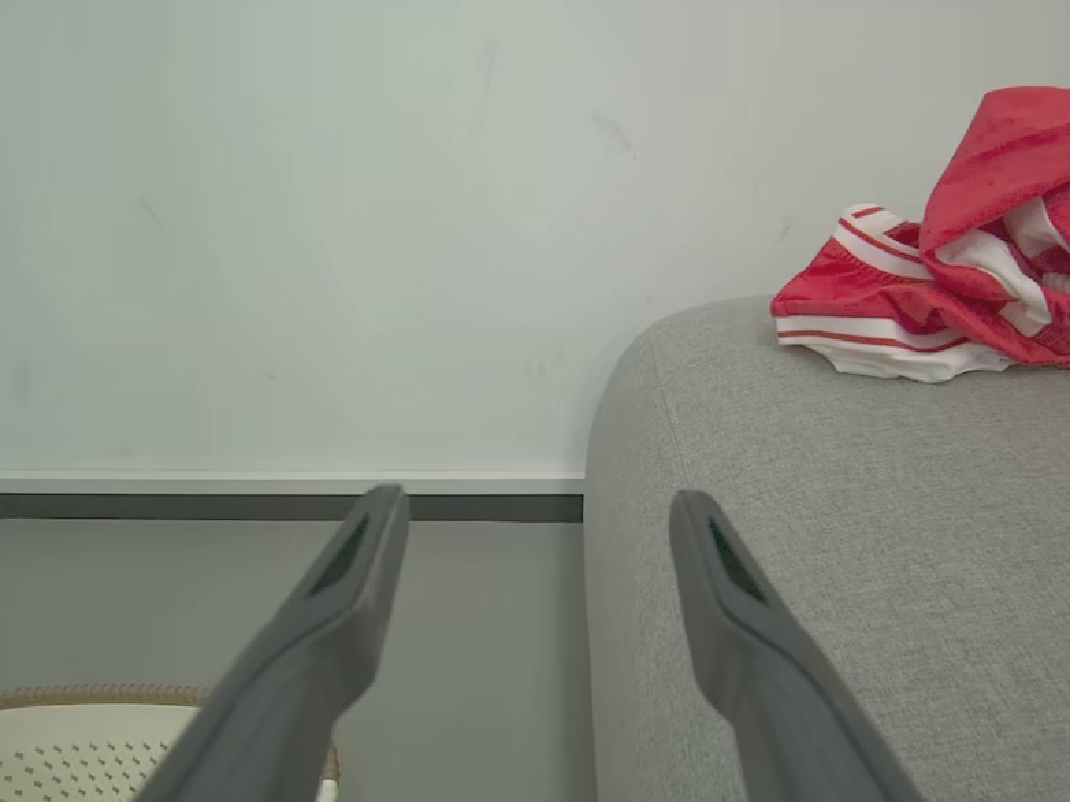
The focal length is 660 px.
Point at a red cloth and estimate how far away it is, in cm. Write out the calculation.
Pixel: (1050, 270)
Opposite edges: (1010, 89), (1023, 363)
Span in the image = sqrt((1023 - 1010)**2 + (363 - 89)**2) = 274 px
True span ~ 14.4 cm
Distance = focal length * true span / span in the image = 660 * 14.4 / 274 = 34.7 cm
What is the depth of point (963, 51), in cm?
52.2
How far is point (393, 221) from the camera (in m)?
0.615
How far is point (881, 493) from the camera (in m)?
0.288
